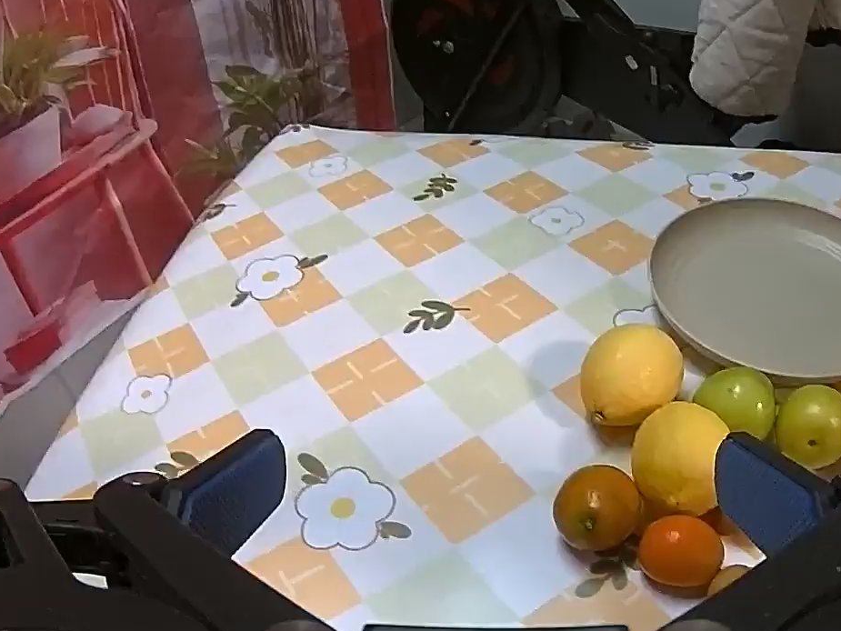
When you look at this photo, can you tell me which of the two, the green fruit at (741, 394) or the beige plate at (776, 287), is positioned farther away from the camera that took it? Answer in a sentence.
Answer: Comparing how far the green fruit at (741, 394) and the beige plate at (776, 287) are from the camera, the farther is the beige plate.
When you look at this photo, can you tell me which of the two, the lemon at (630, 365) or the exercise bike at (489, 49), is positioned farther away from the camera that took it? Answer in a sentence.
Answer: Comparing how far the lemon at (630, 365) and the exercise bike at (489, 49) are from the camera, the farther is the exercise bike.
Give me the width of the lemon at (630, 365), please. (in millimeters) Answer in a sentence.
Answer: The lemon at (630, 365) is roughly 58 mm across.
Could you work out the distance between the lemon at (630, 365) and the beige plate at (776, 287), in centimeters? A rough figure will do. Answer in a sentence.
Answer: The vector from the lemon at (630, 365) to the beige plate at (776, 287) has a length of 17 cm.
